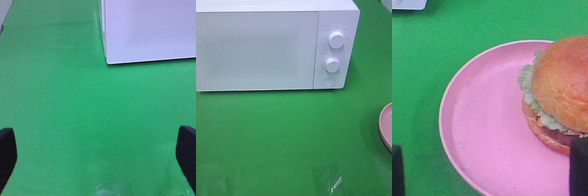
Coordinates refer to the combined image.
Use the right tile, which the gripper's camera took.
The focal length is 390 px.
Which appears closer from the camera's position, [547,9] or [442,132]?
[442,132]

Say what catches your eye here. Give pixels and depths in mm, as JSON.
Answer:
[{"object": "burger", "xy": [586, 89], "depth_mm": 326}, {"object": "pink plate", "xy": [482, 129], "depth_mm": 418}]

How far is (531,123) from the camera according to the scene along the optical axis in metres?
0.399

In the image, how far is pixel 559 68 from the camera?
0.338 m

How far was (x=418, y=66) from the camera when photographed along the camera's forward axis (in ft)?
1.544

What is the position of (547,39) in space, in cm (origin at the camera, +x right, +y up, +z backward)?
(7.6, 7.8, -50.7)

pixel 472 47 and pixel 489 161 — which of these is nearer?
pixel 489 161

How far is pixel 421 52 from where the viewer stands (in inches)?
19.08

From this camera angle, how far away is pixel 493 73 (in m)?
0.463

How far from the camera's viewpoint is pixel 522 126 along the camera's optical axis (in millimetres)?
422

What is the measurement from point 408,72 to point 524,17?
0.179 meters

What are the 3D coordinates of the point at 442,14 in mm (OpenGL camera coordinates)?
(-66, 116, -529)

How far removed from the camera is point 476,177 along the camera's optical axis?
384mm

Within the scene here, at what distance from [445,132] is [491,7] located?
220 millimetres

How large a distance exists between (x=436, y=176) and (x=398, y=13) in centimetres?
25.1

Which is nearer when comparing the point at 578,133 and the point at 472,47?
the point at 578,133

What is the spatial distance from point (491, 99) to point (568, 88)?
131mm

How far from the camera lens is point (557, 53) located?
1.149ft
